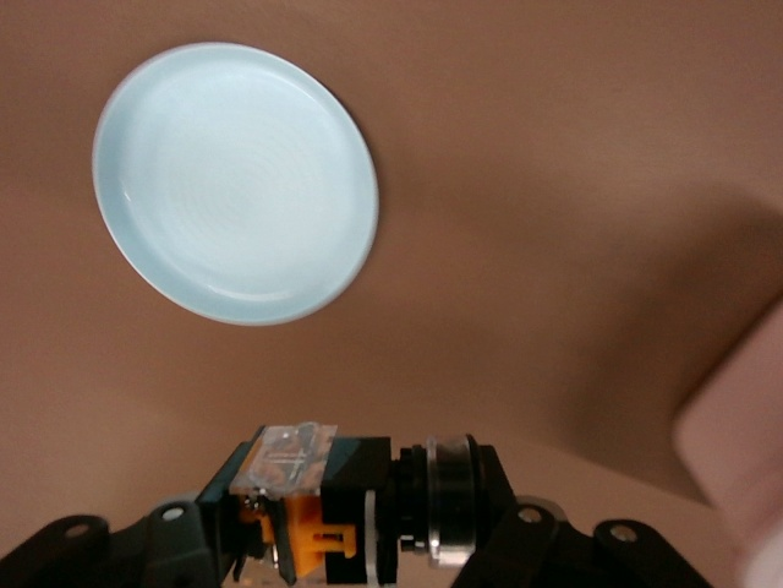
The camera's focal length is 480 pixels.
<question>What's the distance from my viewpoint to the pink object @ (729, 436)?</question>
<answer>35.7 centimetres</answer>
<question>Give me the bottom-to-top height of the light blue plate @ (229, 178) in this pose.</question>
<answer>1.8 centimetres</answer>
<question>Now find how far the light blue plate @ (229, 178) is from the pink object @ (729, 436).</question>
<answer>41.5 centimetres</answer>
